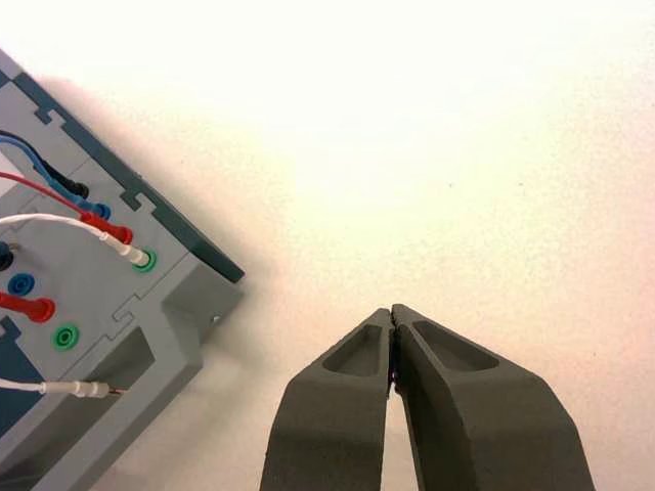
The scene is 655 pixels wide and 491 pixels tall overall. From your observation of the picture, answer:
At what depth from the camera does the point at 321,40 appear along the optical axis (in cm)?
39.8

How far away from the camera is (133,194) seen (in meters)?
0.27

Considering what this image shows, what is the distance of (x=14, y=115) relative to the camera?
31.0 centimetres

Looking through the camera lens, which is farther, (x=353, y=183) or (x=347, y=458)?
(x=353, y=183)

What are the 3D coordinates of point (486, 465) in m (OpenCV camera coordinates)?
(0.026, 0.036, 0.068)

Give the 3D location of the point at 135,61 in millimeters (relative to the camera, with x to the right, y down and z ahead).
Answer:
(-179, -174, 425)

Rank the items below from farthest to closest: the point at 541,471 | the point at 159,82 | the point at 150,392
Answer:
the point at 159,82
the point at 150,392
the point at 541,471

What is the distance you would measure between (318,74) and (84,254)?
0.24 meters

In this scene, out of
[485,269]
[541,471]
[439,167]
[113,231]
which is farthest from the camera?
[439,167]

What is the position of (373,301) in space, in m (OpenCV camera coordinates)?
(0.033, 0.040, 0.310)

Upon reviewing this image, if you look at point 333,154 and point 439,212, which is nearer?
point 439,212

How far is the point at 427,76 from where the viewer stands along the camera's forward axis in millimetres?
366

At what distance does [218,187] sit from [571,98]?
297 mm

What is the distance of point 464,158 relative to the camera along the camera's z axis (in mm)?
335

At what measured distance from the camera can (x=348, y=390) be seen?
0.08 meters

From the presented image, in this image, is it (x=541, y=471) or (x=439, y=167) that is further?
(x=439, y=167)

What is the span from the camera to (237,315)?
32.4cm

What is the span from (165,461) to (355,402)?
274 mm

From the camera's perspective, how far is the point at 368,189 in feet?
1.11

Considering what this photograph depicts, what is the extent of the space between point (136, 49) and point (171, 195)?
0.17 m

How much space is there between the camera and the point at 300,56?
0.40 metres

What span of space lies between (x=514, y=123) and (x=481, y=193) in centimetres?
6.9

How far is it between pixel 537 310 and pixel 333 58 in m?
0.27
